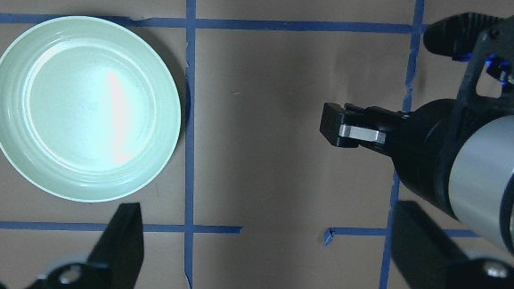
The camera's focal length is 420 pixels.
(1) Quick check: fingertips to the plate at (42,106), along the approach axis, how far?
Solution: 282 mm
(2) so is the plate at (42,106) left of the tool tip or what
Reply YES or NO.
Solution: YES
